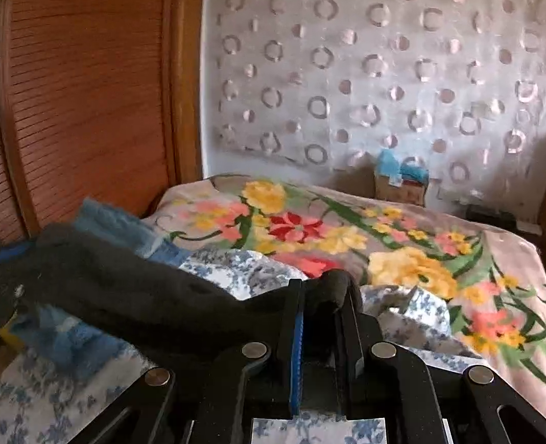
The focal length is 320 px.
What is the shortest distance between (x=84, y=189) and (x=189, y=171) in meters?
0.569

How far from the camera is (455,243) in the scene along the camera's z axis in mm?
1025

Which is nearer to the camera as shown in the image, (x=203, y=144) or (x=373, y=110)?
(x=373, y=110)

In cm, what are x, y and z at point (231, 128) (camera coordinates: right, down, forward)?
(-29.6, -63.2, 209.5)

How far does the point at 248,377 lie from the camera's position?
7.4 centimetres

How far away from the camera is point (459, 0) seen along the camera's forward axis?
1.180 meters

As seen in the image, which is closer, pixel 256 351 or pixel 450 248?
pixel 256 351

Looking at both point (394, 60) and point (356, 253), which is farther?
point (394, 60)

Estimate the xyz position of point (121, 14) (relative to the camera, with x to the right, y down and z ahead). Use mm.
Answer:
(-490, -621, 741)

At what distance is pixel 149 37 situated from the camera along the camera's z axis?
2.903 ft

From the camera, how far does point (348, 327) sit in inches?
3.56

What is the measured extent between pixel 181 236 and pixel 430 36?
5.199 ft

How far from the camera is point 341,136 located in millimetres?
1838

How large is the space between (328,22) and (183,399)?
6.241 ft

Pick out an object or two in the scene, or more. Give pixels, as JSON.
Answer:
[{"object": "pants", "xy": [141, 297]}]

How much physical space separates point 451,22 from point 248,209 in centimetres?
145.6

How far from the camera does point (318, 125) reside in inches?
73.18

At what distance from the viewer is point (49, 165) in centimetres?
69.6
